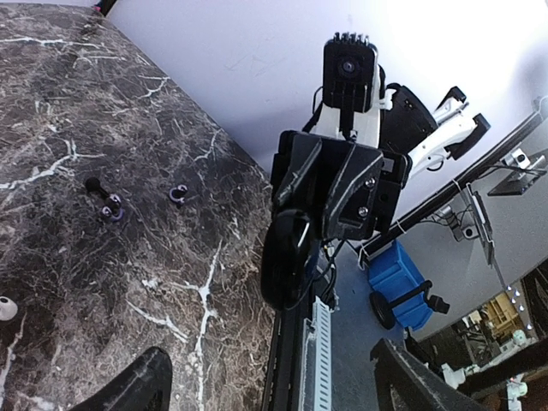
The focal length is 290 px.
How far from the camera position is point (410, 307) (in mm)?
730

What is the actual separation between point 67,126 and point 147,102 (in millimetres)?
199

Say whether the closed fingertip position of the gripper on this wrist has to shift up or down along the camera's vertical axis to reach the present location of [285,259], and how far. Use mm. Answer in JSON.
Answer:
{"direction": "up", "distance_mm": 30}

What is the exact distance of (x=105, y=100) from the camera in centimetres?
38.1

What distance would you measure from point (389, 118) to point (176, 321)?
0.286m

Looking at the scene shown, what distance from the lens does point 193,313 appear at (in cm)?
29.1

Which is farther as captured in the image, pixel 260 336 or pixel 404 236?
pixel 404 236

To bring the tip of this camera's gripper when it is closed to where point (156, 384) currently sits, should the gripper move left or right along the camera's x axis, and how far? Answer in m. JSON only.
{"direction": "left", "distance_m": 0.041}

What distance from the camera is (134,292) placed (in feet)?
0.828

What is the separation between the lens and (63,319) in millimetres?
182

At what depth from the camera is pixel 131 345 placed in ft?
0.708

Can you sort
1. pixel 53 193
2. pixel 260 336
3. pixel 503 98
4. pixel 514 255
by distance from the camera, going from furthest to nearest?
1. pixel 514 255
2. pixel 503 98
3. pixel 260 336
4. pixel 53 193

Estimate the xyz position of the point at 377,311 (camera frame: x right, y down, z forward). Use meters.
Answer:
(0.274, 0.258, 0.664)

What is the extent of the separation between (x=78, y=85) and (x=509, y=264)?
161.6cm

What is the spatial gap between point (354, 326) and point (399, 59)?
1.989 ft

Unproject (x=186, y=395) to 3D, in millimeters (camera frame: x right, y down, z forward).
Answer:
(-73, 169, 221)

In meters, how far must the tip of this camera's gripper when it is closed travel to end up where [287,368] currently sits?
0.292

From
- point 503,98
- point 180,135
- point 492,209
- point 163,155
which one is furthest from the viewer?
point 492,209

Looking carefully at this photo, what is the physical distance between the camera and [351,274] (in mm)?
696

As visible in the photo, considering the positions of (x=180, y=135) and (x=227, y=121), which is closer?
(x=180, y=135)

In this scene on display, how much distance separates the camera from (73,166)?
0.273m

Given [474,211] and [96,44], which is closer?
[96,44]

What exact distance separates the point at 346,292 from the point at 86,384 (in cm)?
55.0

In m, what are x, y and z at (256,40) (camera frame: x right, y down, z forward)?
(-0.024, -0.390, 0.615)

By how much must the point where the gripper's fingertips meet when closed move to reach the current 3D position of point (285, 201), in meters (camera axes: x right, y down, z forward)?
(0.007, -0.057, 0.064)

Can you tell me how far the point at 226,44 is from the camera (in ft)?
2.058

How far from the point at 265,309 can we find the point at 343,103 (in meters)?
0.293
